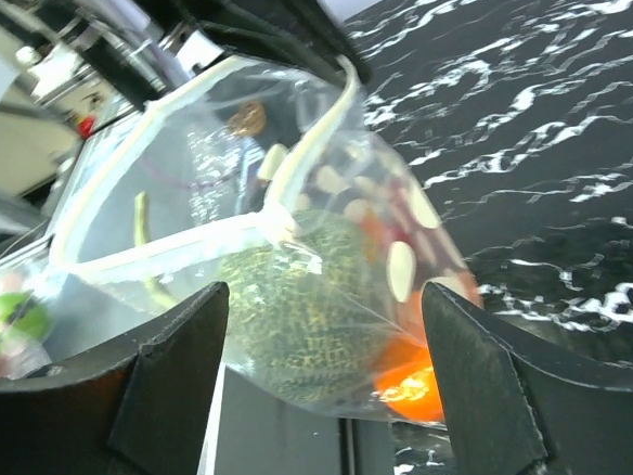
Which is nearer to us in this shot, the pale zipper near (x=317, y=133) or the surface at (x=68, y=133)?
Should be the pale zipper near (x=317, y=133).
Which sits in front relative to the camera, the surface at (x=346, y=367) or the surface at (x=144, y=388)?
The surface at (x=144, y=388), by the look of it.
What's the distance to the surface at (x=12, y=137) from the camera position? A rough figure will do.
About 108 in from the camera.
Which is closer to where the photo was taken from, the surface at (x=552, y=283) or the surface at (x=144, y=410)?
It looks like the surface at (x=144, y=410) is nearer.
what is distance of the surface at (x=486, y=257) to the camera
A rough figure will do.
The surface at (x=486, y=257) sits about 13 in away.
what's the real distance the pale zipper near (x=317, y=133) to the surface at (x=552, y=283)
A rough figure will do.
About 9 in, straight-line.
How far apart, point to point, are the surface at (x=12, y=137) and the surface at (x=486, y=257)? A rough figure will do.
It comes to 127 in.
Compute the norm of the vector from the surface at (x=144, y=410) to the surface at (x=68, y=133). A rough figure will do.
About 126 in.
